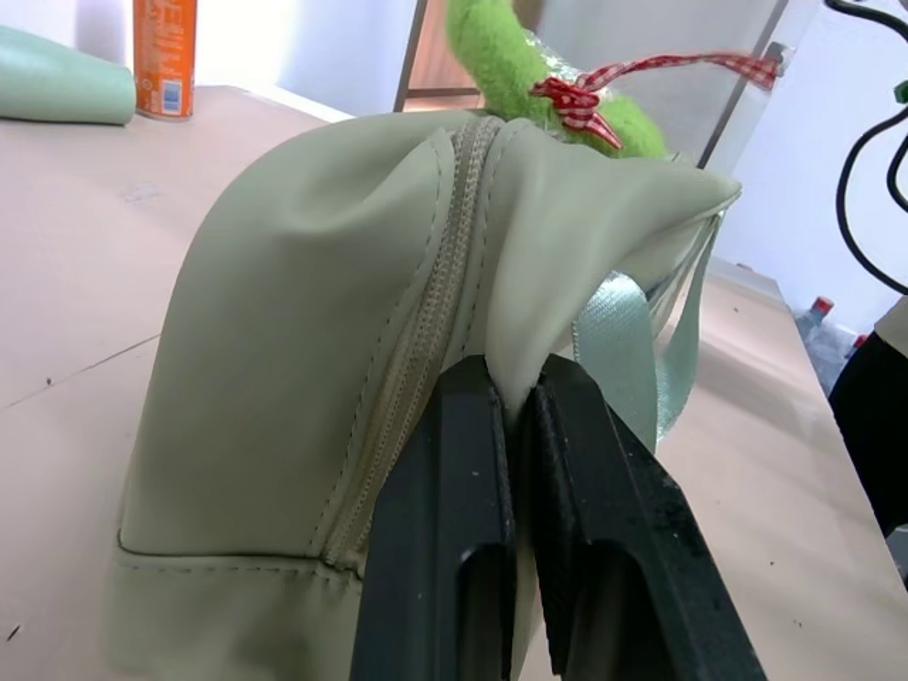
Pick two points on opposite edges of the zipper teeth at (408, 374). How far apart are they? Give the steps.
Real size ≈ 8.5 cm
Endpoints: (354, 550), (488, 118)
Size in the image = sqrt((488 - 354)^2 + (550 - 118)^2) = 452 px
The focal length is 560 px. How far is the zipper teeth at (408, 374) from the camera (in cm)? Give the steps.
Depth = focal length * real size / size in the image = 560 * 8.5 / 452 = 10.5 cm
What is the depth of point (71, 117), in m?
0.485
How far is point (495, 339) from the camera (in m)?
0.086
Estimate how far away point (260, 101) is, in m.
0.766
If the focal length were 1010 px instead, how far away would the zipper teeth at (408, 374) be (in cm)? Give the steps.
Depth = focal length * real size / size in the image = 1010 * 8.5 / 452 = 19.0 cm
